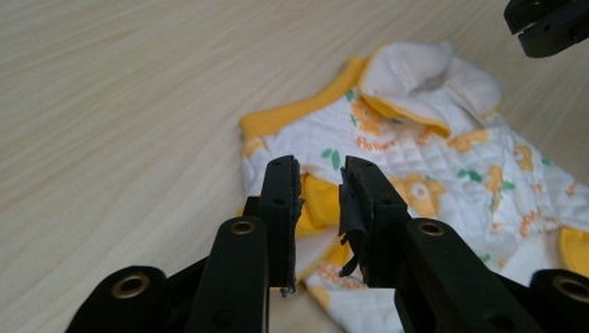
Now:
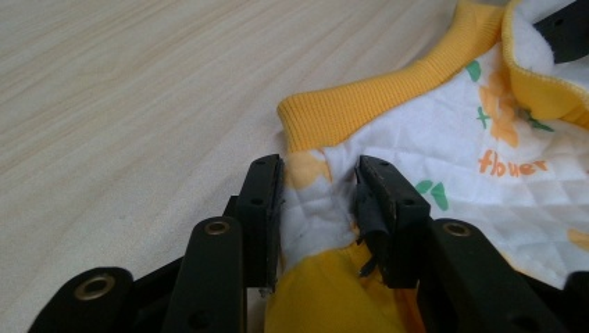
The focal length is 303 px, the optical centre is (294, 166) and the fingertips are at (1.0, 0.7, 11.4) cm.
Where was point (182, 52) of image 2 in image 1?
[182, 91]
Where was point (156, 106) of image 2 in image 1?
[167, 124]
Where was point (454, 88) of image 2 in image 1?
[337, 105]
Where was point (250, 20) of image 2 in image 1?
[224, 71]
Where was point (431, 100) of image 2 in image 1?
[324, 112]
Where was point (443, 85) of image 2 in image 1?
[331, 104]
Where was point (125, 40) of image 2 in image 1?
[146, 85]
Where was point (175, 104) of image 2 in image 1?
[179, 123]
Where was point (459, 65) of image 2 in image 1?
[341, 93]
